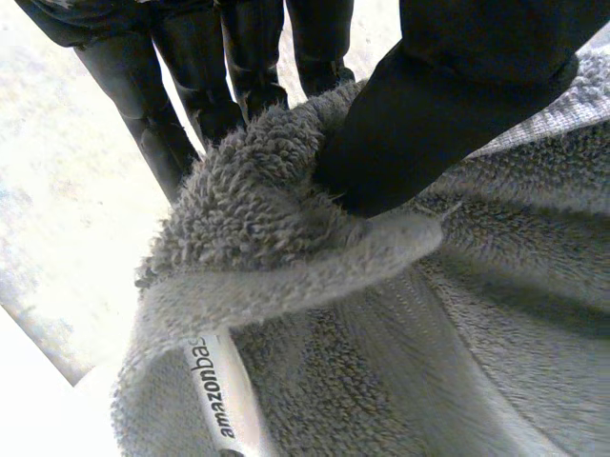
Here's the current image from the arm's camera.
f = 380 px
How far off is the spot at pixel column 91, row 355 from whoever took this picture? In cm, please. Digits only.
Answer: 60.8
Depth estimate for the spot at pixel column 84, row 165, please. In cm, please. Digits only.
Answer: 56.9
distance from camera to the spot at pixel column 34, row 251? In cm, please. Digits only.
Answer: 56.6
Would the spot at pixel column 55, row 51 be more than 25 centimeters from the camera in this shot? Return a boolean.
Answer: true
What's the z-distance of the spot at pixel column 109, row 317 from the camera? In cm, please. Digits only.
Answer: 60.9
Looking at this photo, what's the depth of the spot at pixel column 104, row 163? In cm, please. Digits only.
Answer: 57.6
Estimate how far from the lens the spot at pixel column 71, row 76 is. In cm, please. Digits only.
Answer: 54.8
